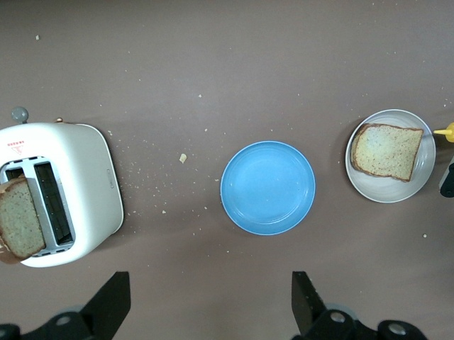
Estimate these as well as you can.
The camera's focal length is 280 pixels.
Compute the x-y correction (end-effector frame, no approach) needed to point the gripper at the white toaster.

left 21.8 centimetres and up 2.1 centimetres

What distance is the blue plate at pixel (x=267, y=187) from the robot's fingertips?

around 43.7 centimetres

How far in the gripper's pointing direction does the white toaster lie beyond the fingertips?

around 27.1 centimetres

